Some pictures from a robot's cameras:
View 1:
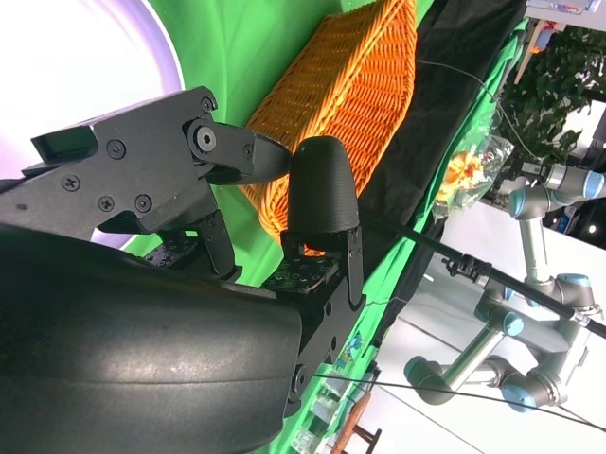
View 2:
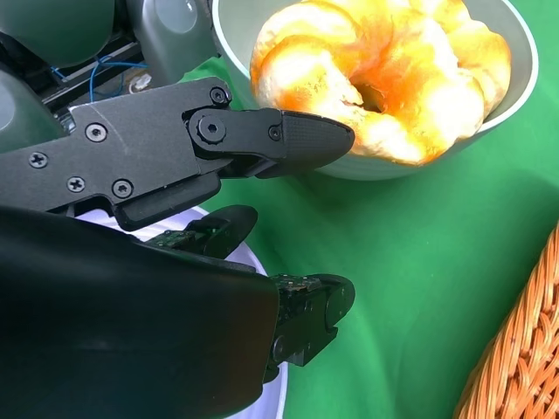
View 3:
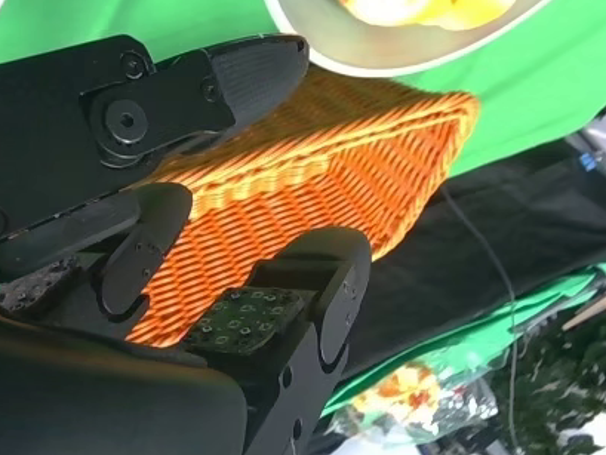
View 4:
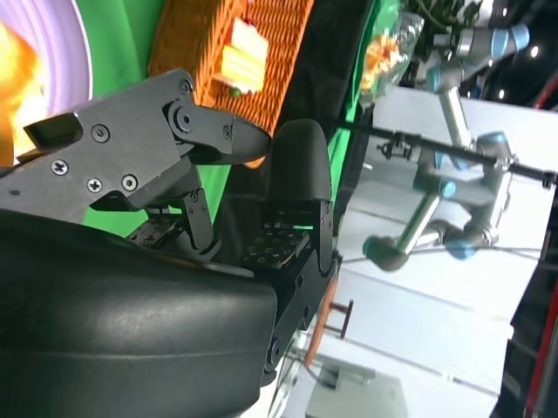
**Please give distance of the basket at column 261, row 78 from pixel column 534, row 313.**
4.050 m

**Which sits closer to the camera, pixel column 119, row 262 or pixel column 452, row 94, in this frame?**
pixel column 119, row 262

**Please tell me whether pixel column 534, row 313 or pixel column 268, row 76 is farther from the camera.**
pixel column 534, row 313

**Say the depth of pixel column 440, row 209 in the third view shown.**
1.092 m

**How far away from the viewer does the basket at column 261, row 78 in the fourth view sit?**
0.431 m

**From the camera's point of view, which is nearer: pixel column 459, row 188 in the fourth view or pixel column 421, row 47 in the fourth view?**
pixel column 421, row 47 in the fourth view

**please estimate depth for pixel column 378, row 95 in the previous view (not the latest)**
0.349 m

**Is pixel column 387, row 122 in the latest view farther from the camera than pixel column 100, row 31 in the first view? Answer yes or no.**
yes

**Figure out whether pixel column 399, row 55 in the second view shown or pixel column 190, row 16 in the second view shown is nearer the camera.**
pixel column 399, row 55 in the second view shown

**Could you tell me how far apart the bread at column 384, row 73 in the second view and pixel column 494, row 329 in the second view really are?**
0.180 m

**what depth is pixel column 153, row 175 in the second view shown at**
0.101 m

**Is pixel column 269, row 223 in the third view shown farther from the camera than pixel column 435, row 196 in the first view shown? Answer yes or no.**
no

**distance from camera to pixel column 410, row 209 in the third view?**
0.455 m

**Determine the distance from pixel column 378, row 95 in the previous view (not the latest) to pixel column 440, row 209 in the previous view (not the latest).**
0.773 m

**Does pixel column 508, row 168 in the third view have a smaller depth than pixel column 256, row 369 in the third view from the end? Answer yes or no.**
no

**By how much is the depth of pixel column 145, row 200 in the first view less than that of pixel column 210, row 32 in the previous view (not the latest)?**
0.215 m

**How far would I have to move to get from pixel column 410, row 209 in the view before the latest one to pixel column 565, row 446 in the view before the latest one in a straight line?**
4.683 m

